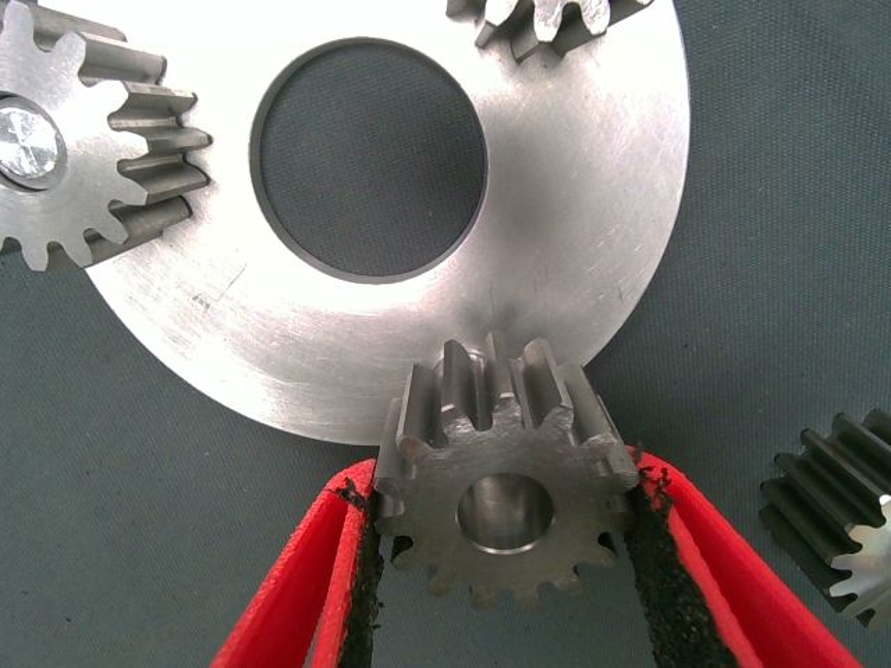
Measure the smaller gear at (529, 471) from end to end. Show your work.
Real size ≈ 3.9 cm
Edge pixels: (377, 471), (636, 471)
Size in the image = 636 − 377 = 259 px
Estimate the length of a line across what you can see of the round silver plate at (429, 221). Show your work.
Real size ≈ 10.7 cm
Edge pixels: (187, 221), (673, 221)
Size in the image = 673 − 187 = 486 px
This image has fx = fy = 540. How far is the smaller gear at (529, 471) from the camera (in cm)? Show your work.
Distance = focal length × real size / size in the image = 540 × 3.9 / 259 = 8.1 cm
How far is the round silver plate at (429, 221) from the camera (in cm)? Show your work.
Distance = focal length × real size / size in the image = 540 × 10.7 / 486 = 11.9 cm
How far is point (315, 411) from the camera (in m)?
0.134
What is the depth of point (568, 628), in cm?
17.6
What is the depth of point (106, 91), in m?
0.082
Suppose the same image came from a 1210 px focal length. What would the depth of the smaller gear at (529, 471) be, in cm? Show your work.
Distance = focal length × real size / size in the image = 1210 × 3.9 / 259 = 18.2 cm
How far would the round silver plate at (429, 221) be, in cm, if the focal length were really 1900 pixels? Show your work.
Distance = focal length × real size / size in the image = 1900 × 10.7 / 486 = 41.8 cm
